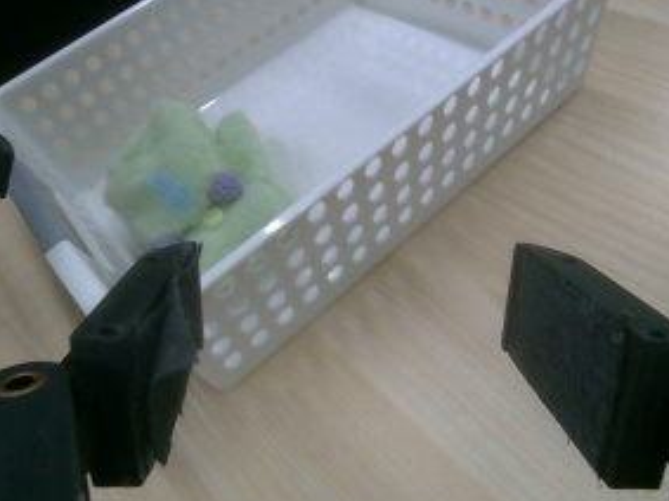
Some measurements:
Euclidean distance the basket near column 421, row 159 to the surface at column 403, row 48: 17 centimeters
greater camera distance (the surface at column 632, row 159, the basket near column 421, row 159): the surface at column 632, row 159
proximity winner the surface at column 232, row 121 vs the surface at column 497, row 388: the surface at column 497, row 388
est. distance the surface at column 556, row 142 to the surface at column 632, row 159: 4 centimeters
